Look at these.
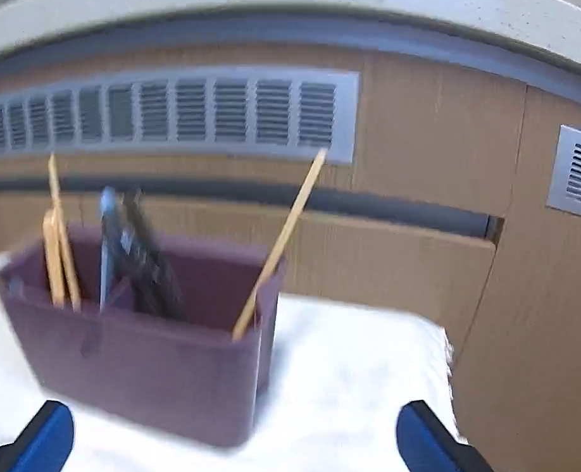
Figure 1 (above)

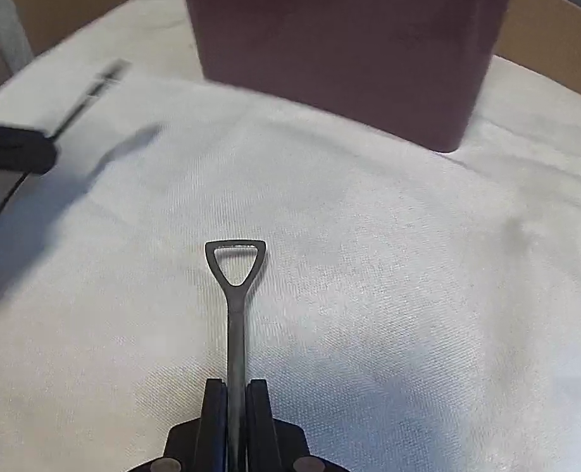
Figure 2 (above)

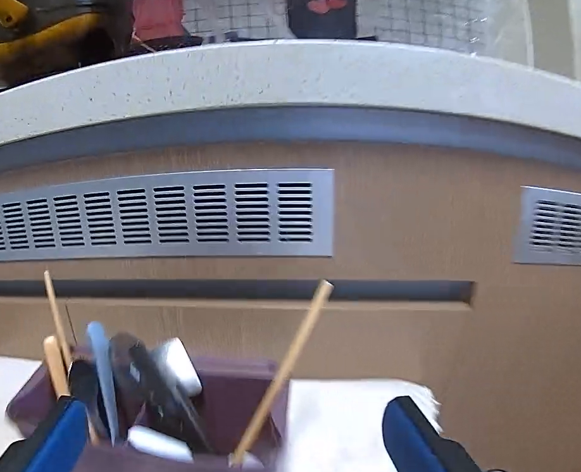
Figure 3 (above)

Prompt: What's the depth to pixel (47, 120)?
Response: It's about 30 cm away.

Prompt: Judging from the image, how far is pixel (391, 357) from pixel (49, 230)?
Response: About 39 cm apart.

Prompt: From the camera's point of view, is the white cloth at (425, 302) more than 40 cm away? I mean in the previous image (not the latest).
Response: No

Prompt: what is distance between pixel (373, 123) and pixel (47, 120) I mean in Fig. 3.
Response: About 29 cm, straight-line.

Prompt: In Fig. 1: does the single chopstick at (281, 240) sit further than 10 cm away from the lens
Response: Yes

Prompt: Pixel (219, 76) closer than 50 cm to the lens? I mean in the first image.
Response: Yes

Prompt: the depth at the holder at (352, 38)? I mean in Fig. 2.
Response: 18 cm from the camera.

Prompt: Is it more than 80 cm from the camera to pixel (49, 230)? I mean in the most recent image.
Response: No

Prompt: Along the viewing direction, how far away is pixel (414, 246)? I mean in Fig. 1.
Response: 36 cm from the camera.

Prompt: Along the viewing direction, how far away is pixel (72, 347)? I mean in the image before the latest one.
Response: About 14 cm.

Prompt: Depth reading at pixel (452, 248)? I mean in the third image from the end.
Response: 35 cm, roughly.

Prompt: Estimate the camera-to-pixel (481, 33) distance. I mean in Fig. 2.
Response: Looks like 15 cm.

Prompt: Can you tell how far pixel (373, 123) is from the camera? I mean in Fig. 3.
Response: Close to 32 cm.

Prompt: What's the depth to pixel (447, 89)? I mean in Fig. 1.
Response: Its depth is about 30 cm.

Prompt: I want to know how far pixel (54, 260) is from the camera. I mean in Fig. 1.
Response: Maybe 25 cm.

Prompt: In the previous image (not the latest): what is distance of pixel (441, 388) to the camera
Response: Pixel (441, 388) sits about 13 cm away.

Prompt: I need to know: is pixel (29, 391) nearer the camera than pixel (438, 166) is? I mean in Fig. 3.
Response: Yes

